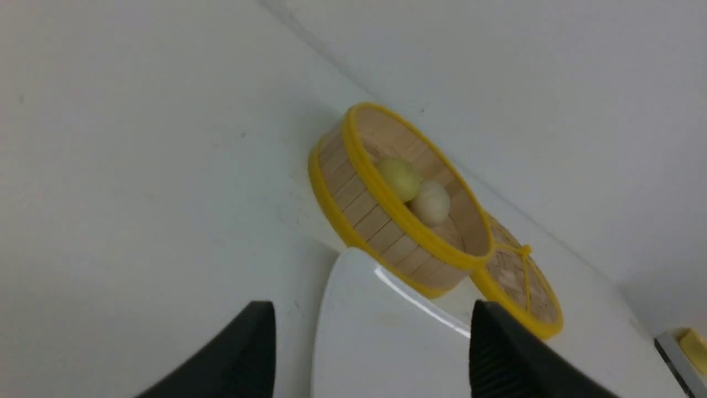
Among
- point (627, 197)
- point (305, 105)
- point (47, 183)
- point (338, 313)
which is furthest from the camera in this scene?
point (627, 197)

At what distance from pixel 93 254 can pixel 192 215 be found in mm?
85

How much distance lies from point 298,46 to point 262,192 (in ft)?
1.30

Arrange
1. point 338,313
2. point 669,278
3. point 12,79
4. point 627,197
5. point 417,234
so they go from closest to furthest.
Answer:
point 12,79 → point 338,313 → point 417,234 → point 627,197 → point 669,278

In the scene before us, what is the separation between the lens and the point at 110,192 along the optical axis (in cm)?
32.2

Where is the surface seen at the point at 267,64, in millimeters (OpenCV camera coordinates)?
(-113, -177, 630)

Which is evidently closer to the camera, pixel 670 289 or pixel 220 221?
pixel 220 221

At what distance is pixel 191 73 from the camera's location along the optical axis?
48.6 centimetres

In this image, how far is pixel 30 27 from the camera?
36.5 cm

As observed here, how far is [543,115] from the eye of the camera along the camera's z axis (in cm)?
88.4

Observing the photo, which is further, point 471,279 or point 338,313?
point 471,279

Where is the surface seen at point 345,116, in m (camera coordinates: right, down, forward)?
(-0.012, -0.091, 0.514)

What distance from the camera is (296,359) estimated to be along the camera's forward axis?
1.104 ft

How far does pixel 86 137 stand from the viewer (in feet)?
1.11

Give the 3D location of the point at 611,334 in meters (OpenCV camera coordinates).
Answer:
(0.461, 0.234, 0.908)

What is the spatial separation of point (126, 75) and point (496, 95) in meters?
0.62

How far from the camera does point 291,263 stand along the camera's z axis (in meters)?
0.40

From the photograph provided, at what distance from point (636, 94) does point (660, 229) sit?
362 millimetres

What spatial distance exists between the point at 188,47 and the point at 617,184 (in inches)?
33.33

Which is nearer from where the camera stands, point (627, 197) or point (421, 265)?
point (421, 265)

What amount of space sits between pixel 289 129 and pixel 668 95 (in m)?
0.70

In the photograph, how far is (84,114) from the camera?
349mm

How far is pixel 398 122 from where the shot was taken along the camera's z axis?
24.70 inches
